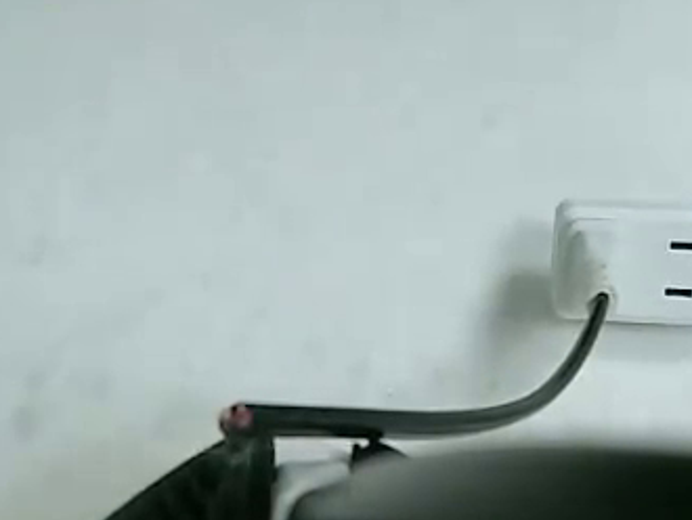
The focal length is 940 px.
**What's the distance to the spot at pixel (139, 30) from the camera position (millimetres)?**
371

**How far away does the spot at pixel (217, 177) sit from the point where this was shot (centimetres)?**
32

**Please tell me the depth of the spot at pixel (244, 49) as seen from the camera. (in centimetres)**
36

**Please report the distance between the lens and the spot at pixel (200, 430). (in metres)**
0.26

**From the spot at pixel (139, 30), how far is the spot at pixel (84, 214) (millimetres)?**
92

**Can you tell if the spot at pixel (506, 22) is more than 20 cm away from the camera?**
yes

